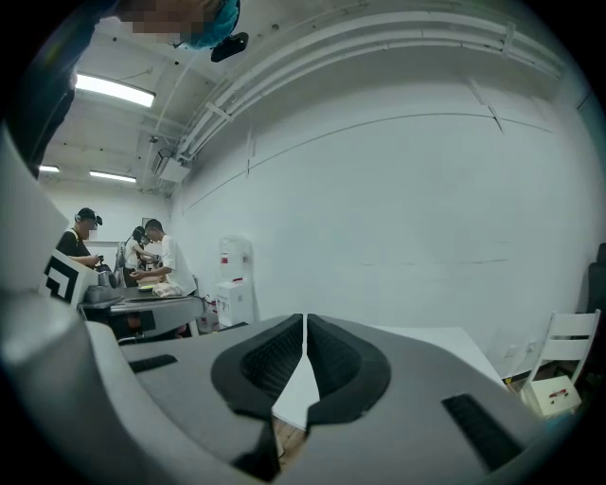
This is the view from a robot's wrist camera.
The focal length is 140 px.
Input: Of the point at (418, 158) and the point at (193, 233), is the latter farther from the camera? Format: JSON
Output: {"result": true}
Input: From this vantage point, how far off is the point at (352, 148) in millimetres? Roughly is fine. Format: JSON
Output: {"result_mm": 931}
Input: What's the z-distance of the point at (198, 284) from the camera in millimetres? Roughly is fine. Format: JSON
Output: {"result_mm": 2235}
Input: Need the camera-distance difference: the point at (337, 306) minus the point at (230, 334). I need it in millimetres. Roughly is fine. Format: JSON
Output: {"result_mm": 916}
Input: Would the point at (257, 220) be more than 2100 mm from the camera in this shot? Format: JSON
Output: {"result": false}
